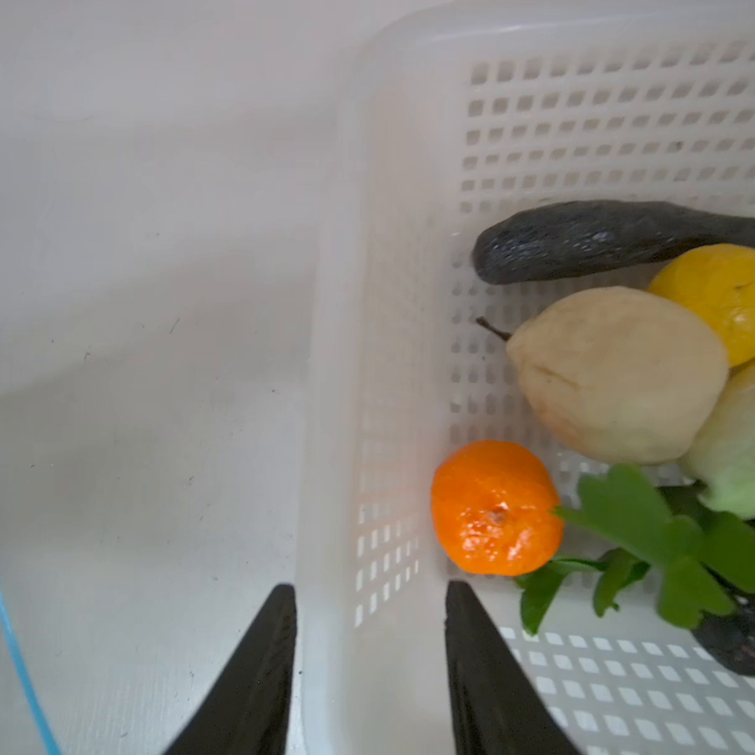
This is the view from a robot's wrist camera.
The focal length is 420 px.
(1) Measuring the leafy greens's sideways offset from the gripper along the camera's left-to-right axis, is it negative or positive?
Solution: Positive
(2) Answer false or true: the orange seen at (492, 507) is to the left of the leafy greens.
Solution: True
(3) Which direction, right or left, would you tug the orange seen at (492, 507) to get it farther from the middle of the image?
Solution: Right
